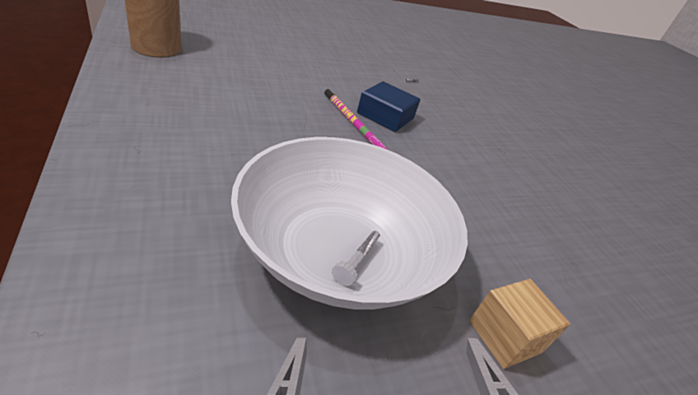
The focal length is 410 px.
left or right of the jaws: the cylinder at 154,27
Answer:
left
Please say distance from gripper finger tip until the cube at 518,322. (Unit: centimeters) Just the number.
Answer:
8.4
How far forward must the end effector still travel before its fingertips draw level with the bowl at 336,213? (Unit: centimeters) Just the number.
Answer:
12.6
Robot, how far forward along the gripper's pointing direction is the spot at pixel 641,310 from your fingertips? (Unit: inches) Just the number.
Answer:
4.2
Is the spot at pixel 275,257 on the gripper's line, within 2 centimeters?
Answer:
nope
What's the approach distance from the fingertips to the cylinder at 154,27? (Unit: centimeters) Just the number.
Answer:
27.9
